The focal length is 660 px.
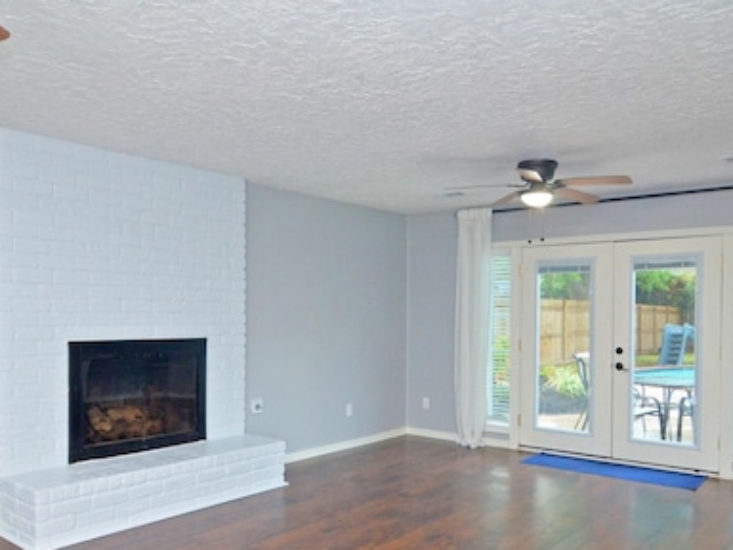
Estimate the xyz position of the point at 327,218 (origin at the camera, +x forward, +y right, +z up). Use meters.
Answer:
(6.55, -0.39, 0.54)

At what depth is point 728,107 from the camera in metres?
3.57

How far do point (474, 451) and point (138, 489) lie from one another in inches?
137

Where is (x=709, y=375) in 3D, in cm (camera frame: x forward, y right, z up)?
(558, 294, -87)

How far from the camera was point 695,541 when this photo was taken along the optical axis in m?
3.93

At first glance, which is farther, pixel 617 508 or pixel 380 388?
pixel 380 388

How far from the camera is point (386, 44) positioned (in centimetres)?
279

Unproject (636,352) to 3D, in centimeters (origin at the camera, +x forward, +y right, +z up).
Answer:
(598, 248, -72)

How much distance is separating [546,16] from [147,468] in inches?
142

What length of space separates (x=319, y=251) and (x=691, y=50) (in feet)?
13.5

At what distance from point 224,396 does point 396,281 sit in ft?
8.68

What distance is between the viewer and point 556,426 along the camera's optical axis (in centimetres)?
642

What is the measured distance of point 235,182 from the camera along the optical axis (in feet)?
18.3

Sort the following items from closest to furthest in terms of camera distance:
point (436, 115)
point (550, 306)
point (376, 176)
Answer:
point (436, 115)
point (376, 176)
point (550, 306)

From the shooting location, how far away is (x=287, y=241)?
614 cm

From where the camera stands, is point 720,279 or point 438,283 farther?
point 438,283

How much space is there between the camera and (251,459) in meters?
4.95

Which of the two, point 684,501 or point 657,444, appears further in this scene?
point 657,444

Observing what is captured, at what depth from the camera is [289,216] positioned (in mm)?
6168

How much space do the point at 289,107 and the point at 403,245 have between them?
13.1 feet

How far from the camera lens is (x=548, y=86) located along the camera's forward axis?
3.28m

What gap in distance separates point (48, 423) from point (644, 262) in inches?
199

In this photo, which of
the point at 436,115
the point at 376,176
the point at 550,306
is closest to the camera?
the point at 436,115
